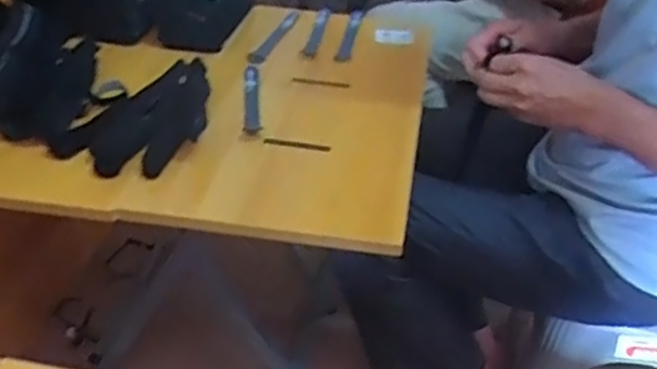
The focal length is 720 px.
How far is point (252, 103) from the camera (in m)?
0.923
